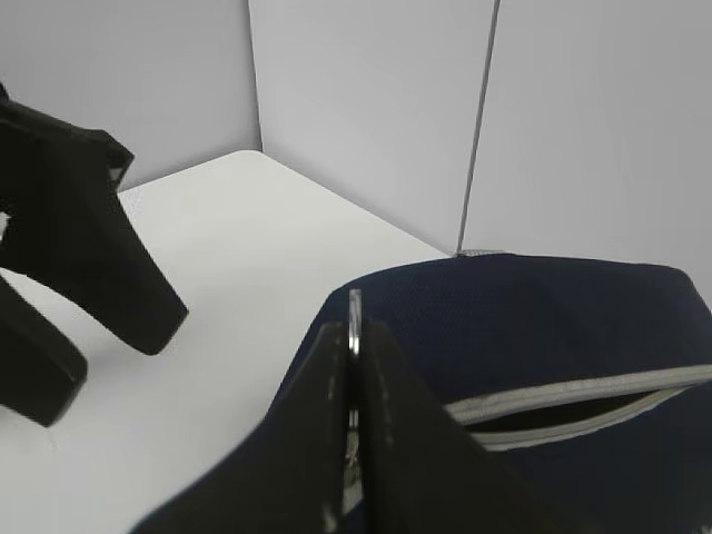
[request] From the camera's point of view, which is nearer: the spot at <203, 313> or the spot at <624, 185>?
[reply] The spot at <624, 185>
[request] Between the spot at <624, 185> and the spot at <650, 198>, how far is it, in centimetres?
[reply] 2.2cm
[request] is the spot at <302, 327> further away than 100cm from cam
Reply YES or NO.
[reply] NO
[request] Is the spot at <256, 377> nearer to the camera than the spot at <132, 514>, or the other way round?
[reply] The spot at <132, 514>
[request] Along the viewing direction, how far away is the spot at <491, 71>, in centimetres?
[reply] 49.5cm
[request] From the camera, how far is the spot at <650, 198>, in centimetres?
[reply] 43.2cm
[request] I need the actual distance from the spot at <132, 514> to the spot at <302, 327>, not the on-screen one. Report lengths in centimetres.
[reply] 20.9cm
